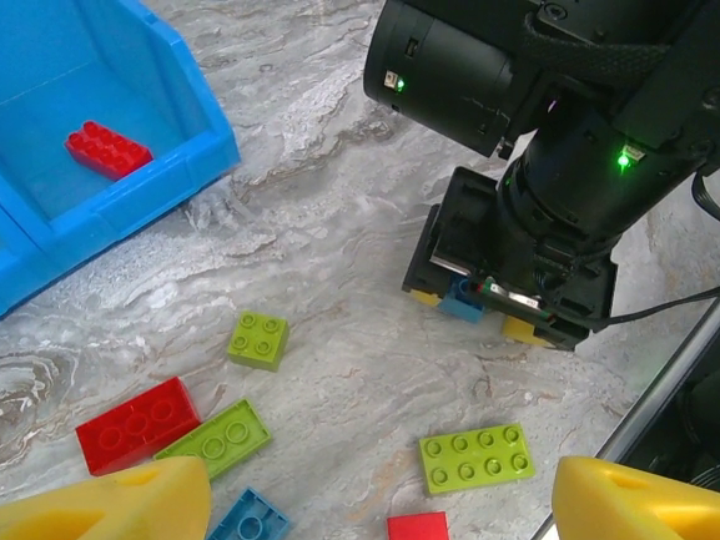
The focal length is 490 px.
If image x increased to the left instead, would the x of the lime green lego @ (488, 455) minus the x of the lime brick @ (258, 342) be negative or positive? negative
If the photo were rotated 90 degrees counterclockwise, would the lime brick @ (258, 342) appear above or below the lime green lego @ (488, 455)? below
